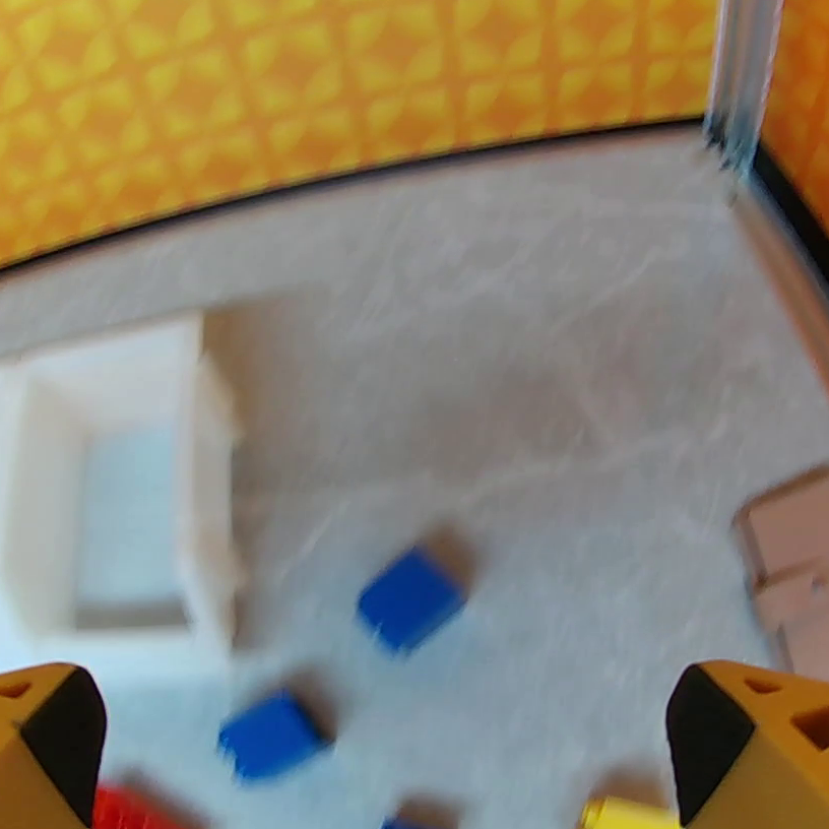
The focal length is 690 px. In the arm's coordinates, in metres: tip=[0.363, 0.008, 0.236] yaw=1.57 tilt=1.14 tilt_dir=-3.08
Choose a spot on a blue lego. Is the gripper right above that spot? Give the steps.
Blue lego: pixel (415, 595)
Spot straight below the gripper: (450, 765)
Error right in the image ≈ -0.011 m
Error up in the image ≈ 0.080 m
Image right, in the arm's axes = (cos(yaw), sin(yaw)) = (cos(1.57), sin(1.57)) = (0.001, 1.000)
Image up, in the arm's axes = (-sin(yaw), cos(yaw)) = (-1.000, 0.001)
Move = error right · image right + error up · image up = -0.011 · (0.001, 1.000) + 0.080 · (-1.000, 0.001) = (-0.080, -0.011) m
New position = tip + move = (0.363, 0.008) + (-0.080, -0.011) = (0.283, -0.003) m
Distance to move = √((-0.080)² + (-0.011)²) = 0.081 m
Lined up (within 0.02 m)? 0.081 ≥ 0.02, so no
